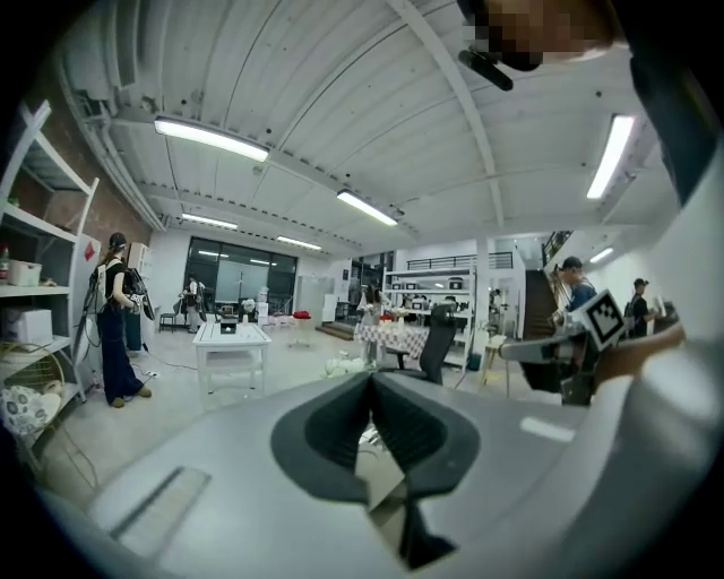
**What distance separates the point at x=328, y=267 from the camera?**
around 5.15 m

**Not the pixel distance, the real one: how far is the point at x=485, y=392 from the point at x=273, y=201?**
around 4.72 m

**Tell me how far it is between the point at x=236, y=240 and the point at x=376, y=245.**
around 3.87 m

**Estimate depth: the point at x=270, y=271.**
around 4.44 m

**Do you think the point at x=273, y=201 or the point at x=376, y=245 is closer to the camera?**
the point at x=273, y=201

**Can you tell how far the point at x=236, y=240 is from the camera?**
around 3.83 m

